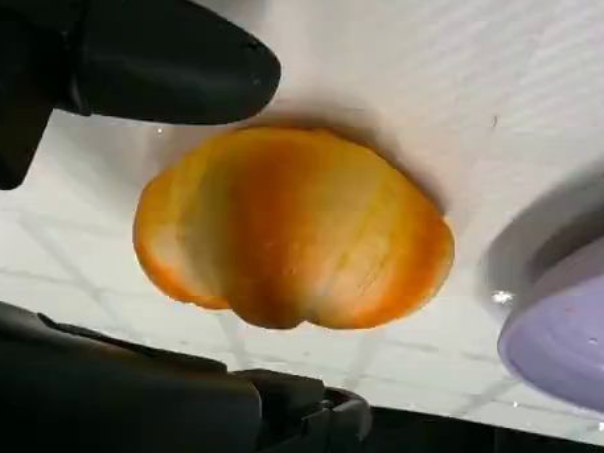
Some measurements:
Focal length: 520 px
The straight-line distance between the surface at <525, 215> and the surface at <41, 276> is 272 mm.
From the camera's viewpoint, the farther of the surface at <358, 324> and the surface at <97, 202> is the surface at <97, 202>.
A straight line from the surface at <97, 202> to the surface at <119, 196> would be 15 mm long.
Relative to the camera, the surface at <298, 151> sits at a depth of 133 mm.
The surface at <525, 215> sits 164 mm from the camera.
Along the camera's viewing axis, the surface at <41, 276> is 308 mm out.
